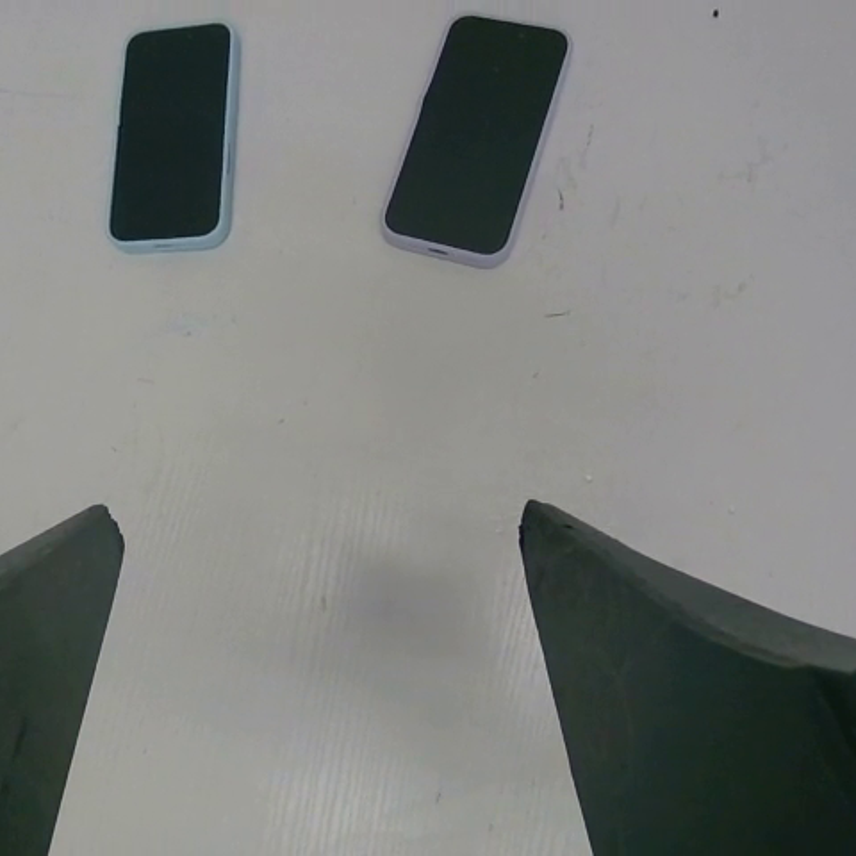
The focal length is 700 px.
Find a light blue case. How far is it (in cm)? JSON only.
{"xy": [204, 241], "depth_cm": 40.9}
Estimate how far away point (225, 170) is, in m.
0.413
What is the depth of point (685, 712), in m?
0.082
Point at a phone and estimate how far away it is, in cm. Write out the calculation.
Location: (469, 161)
Endpoints: (416, 120), (537, 156)
Span in pixels = √((537 − 416)² + (156 − 120)²) = 126 px
Actual span ≈ 7.2 cm
Distance from the camera = focal length × actual span / span in pixels = 700 × 7.2 / 126 = 40.0 cm
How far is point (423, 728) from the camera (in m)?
0.346
